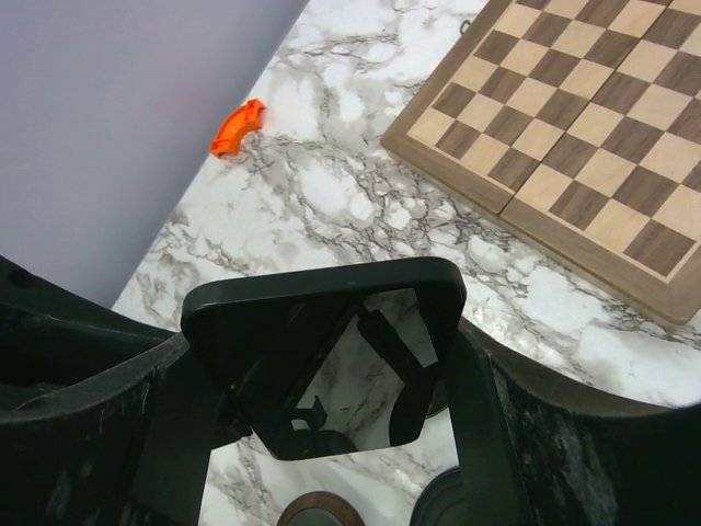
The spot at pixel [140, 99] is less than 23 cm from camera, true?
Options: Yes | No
No
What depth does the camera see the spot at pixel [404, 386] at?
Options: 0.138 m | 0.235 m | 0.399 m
0.138 m
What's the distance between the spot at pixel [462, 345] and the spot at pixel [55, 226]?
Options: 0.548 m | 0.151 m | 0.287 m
0.548 m
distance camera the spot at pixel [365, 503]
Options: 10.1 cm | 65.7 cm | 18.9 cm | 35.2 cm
35.2 cm
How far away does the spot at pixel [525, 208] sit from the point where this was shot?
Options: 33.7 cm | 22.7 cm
33.7 cm
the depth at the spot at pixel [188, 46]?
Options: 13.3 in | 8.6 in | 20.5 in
20.5 in
